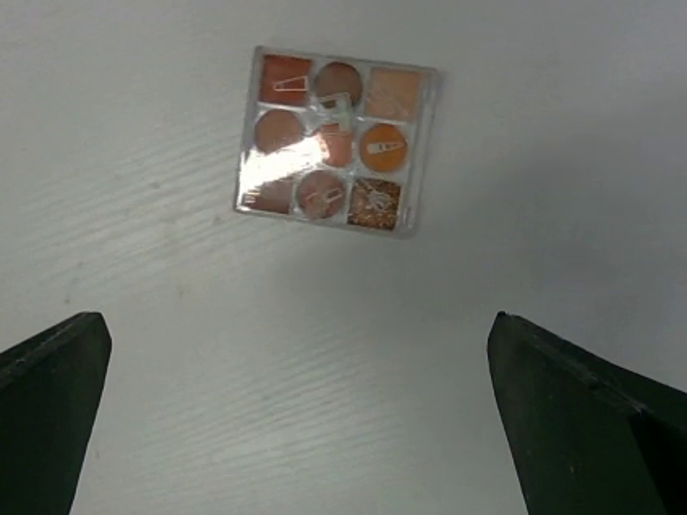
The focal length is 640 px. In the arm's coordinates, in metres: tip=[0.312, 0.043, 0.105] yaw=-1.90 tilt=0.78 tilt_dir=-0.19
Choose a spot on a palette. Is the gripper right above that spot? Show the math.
Palette: pixel (337, 127)
Spot straight below the gripper: (333, 268)
Error right in the image ≈ 0.001 m
Error up in the image ≈ 0.055 m
Image right, in the arm's axes = (cos(yaw), sin(yaw)) = (cos(-1.90), sin(-1.90)) = (-0.323, -0.946)
Image up, in the arm's axes = (-sin(yaw), cos(yaw)) = (0.946, -0.323)
Move = error right × image right + error up × image up = 0.001 × (-0.323, -0.946) + 0.055 × (0.946, -0.323) = (0.052, -0.019) m
Target = tip + move = (0.312, 0.043) + (0.052, -0.019) = (0.364, 0.024) m
Length of the move = √(0.052² + (-0.019)²) = 0.055 m
Lined up (within 0.02 m)? 0.055 ≥ 0.02, so no
